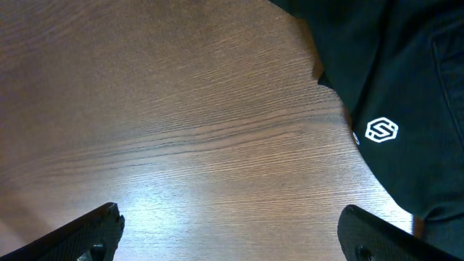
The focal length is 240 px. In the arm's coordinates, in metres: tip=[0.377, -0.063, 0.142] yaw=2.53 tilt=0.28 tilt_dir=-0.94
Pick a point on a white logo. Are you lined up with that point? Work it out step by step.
White logo: at (382, 127)
Spot straight below the gripper: (271, 116)
Offset right in the picture ≈ 0.092 m
Offset up in the picture ≈ 0.005 m (measured parallel to the ground, though from here the point appears below the landing spot)
Picture right, in the arm's axes = (cos(yaw), sin(yaw)) = (cos(2.53), sin(2.53)) = (-0.819, 0.574)
Picture up, in the arm's axes = (-sin(yaw), cos(yaw)) = (-0.574, -0.819)
Move = offset right · picture right + offset up · picture up = 0.092 · (-0.819, 0.574) + 0.005 · (-0.574, -0.819) = (-0.078, 0.049) m
Goal = tip + move = (0.377, -0.063) + (-0.078, 0.049) = (0.299, -0.014) m
Distance to move = √((-0.078)² + 0.049²) = 0.092 m
Lined up (within 0.02 m)? 0.092 ≥ 0.02, so no
